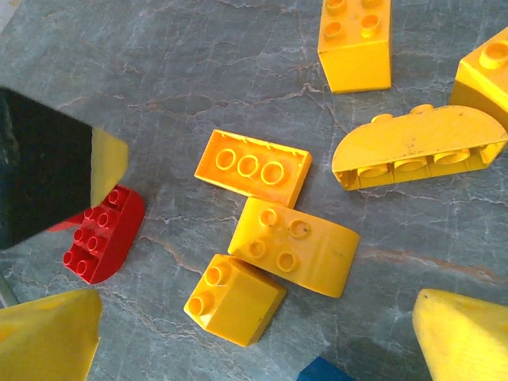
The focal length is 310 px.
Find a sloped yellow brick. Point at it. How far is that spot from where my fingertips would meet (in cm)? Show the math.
Where the fingertips would meet: pixel (258, 304), depth ≈ 9.3 cm
Sloped yellow brick: pixel (234, 298), depth ≈ 14.2 cm
Ahead = object depth - fingertip depth = 14.2 - 9.3 = 4.9 cm
Right of the fingertips ≈ -1.1 cm
Down from the fingertips ≈ 1.5 cm
Total distance = sqrt(ahead^2 + right^2 + down^2) = sqrt(4.9^2 + (-1.1)^2 + 1.5^2) = 5.2 cm
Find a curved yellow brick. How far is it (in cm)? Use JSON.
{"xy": [296, 246], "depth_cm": 14.3}
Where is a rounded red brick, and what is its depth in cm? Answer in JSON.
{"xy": [103, 234], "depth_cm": 19.7}
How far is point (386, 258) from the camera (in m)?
0.14
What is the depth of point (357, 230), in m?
0.15
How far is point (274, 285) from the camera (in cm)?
15.0
